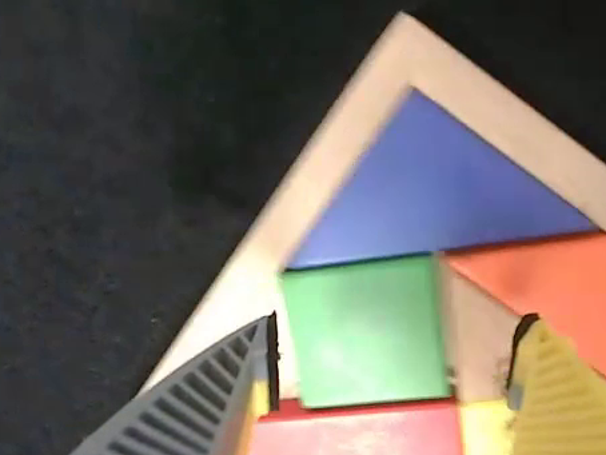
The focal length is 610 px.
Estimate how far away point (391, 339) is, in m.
0.140
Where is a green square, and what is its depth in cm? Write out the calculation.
Pixel: (365, 328)
Endpoints: (293, 340), (442, 325)
Apparent span = √((442 - 293)² + (340 - 325)²) = 150 px
Actual span ≈ 3.4 cm
Depth = focal length × actual span / apparent span = 610 × 3.4 / 150 = 13.8 cm
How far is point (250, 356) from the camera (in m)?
0.112
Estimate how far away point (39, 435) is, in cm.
16.4
